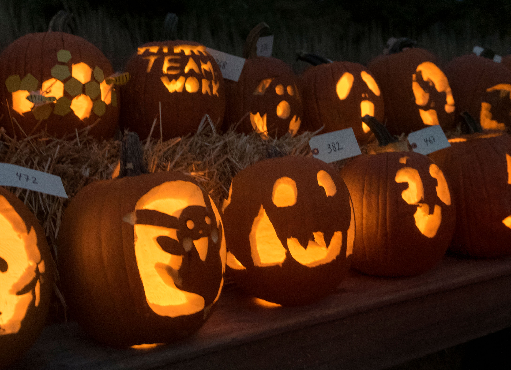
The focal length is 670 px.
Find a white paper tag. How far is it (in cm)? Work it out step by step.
Location: (334, 145)
Edges: (310, 148), (357, 143)
Size in the image = sqrt((357 - 310)**2 + (148 - 143)**2) = 47 px
True size ~ 10.5 cm
Distance = focal length * true size / size in the image = 670 * 10.5 / 47 = 149.7 cm
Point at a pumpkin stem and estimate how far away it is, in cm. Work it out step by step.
Location: (131, 156)
Edges: (130, 132), (132, 175)
Size in the image = sqrt((132 - 130)**2 + (175 - 132)**2) = 43 px
True size ~ 7.3 cm
Distance = focal length * true size / size in the image = 670 * 7.3 / 43 = 113.7 cm
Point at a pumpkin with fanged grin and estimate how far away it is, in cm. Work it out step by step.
Location: (288, 229)
Edges: (287, 157), (289, 305)
Size in the image = sqrt((289 - 287)**2 + (305 - 157)**2) = 148 px
True size ~ 26.8 cm
Distance = focal length * true size / size in the image = 670 * 26.8 / 148 = 121.3 cm
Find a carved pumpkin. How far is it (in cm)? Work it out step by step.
Location: (141, 256)
Edges: (131, 345), (135, 135)
Size in the image = sqrt((135 - 131)**2 + (345 - 135)**2) = 210 px
True size ~ 33.6 cm
Distance = focal length * true size / size in the image = 670 * 33.6 / 210 = 107.2 cm
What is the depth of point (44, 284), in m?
1.053
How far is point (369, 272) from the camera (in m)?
1.409
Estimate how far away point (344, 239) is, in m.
1.240
